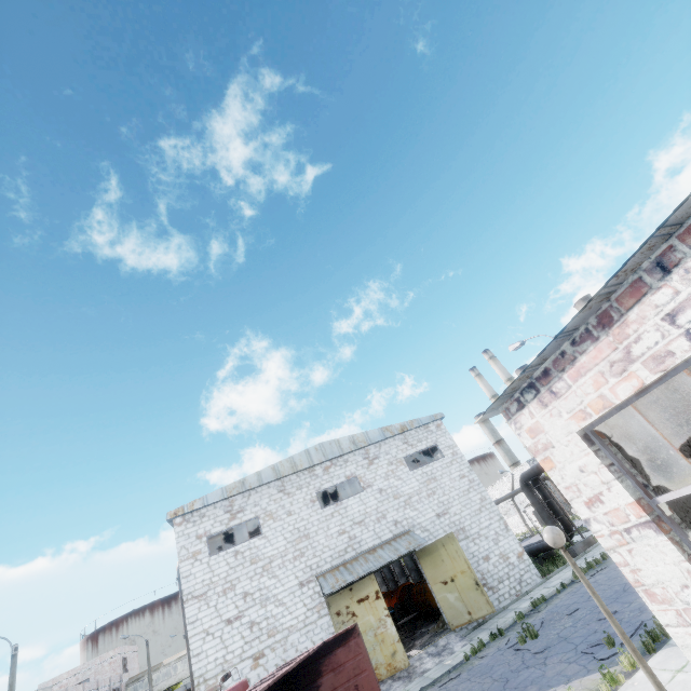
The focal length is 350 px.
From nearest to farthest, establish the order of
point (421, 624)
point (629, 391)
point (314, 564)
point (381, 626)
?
point (629, 391)
point (381, 626)
point (314, 564)
point (421, 624)

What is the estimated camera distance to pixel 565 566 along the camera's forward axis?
20359 mm

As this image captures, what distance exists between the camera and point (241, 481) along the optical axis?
68.3 ft

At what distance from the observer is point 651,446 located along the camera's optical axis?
13.9 ft

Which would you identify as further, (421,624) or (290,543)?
(421,624)

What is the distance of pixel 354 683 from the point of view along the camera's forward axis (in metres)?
11.0

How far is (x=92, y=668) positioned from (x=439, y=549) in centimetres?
6786

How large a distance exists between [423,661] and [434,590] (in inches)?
127

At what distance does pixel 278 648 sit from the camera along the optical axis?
1655cm

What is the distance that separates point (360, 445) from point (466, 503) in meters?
7.77

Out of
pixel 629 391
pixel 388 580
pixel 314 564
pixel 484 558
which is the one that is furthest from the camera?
pixel 388 580

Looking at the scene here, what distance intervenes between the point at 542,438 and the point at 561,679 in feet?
32.8

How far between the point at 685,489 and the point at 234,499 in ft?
69.9

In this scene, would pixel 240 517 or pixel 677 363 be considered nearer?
pixel 677 363

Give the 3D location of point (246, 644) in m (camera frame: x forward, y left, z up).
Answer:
(16.48, 4.71, -14.24)

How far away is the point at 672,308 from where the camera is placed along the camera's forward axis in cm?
269

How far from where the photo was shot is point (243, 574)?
18156 mm

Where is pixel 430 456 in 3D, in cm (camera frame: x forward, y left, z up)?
(2808, -689, -899)

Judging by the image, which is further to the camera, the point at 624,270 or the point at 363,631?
the point at 363,631

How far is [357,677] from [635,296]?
13998mm

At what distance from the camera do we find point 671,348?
9.04 ft

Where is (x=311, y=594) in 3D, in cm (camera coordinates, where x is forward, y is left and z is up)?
(1808, 178, -1302)

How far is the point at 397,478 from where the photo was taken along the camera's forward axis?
22688 millimetres
